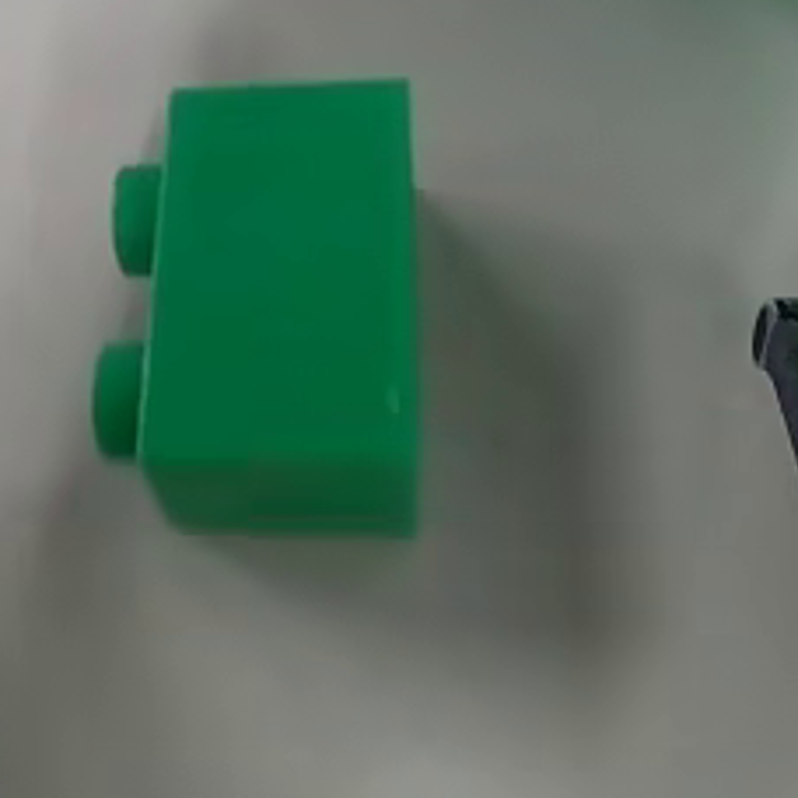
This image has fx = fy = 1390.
1. Does the large green block @ (267, 397) have a width larger than 1.5 inches? True or false?
false
2. Can you tell how far the large green block @ (267, 397) is from the camera? Give it in inches.
The large green block @ (267, 397) sits about 3.6 inches away.
